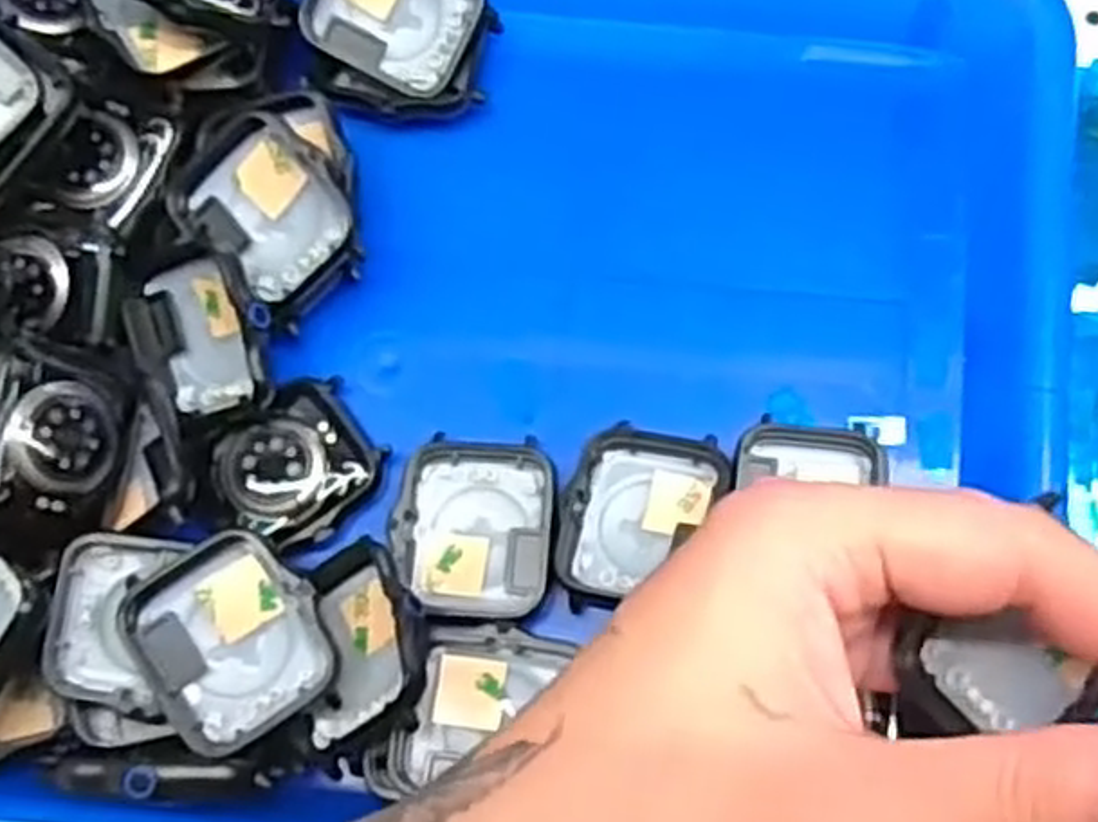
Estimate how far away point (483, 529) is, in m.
0.297
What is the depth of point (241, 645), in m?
0.269
